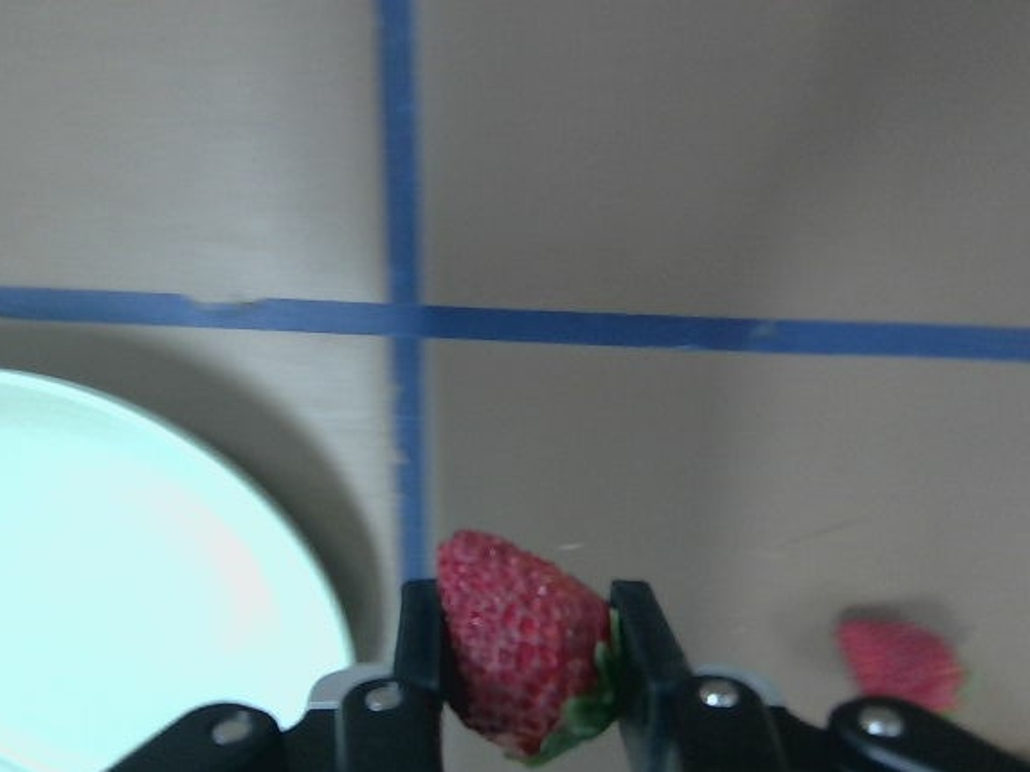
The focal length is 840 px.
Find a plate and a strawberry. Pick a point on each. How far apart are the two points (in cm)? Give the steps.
Plate: at (90, 580), depth ≈ 28.0 cm
Strawberry: at (532, 630), depth ≈ 13.2 cm
Offset across the image ≈ 13.7 cm
Depth offset = 28.0 - 13.2 = 14.8 cm
Distance = √(offset across the image² + depth offset²) = √(13.7² + 14.8²) = 20.2 cm
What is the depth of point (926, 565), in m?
0.258
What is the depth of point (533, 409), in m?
0.247
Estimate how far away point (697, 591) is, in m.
0.269
